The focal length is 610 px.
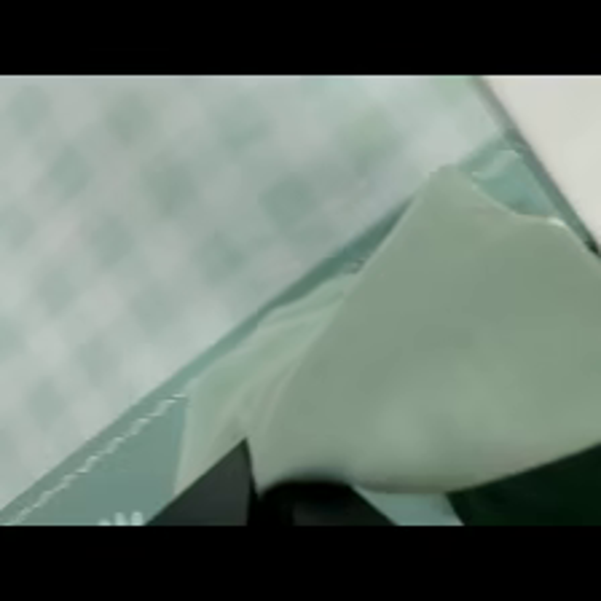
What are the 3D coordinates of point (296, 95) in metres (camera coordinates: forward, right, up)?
(0.528, 0.030, 0.205)

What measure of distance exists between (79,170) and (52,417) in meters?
0.257

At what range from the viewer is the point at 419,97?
49.8 centimetres

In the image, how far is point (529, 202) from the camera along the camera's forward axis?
484mm

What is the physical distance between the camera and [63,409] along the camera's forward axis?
64.7 centimetres

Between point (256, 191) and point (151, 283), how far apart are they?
136 mm

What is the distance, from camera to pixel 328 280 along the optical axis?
540 millimetres

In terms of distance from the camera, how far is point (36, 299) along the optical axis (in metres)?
0.640

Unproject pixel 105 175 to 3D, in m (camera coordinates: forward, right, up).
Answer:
(0.601, -0.151, 0.155)

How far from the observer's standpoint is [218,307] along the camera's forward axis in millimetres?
581

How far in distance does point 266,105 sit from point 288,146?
4.0cm

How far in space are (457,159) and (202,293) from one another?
253mm

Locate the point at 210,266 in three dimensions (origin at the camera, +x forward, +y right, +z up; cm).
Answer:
(57.9, -4.7, 6.3)

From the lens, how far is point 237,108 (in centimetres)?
54.9

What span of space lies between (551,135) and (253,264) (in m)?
0.264

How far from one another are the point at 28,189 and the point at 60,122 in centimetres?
7.6

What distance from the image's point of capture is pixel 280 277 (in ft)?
1.831

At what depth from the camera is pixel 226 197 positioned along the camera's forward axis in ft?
1.856
